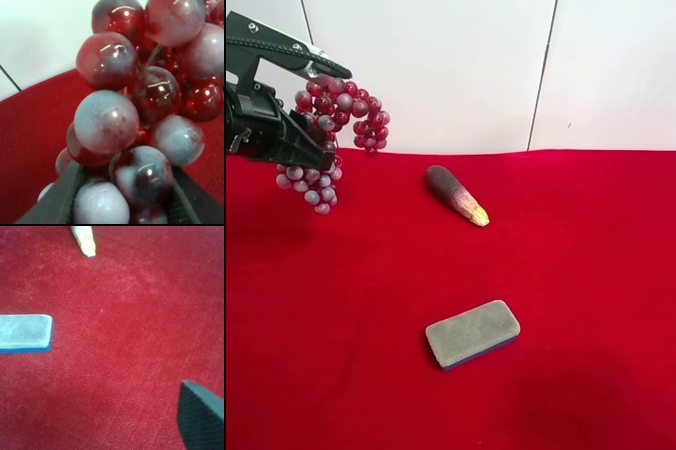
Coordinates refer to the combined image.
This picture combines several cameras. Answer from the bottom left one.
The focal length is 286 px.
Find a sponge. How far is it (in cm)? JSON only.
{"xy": [11, 333], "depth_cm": 39.0}
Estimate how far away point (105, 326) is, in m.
0.415
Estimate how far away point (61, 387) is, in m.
0.370
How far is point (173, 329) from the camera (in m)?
0.406
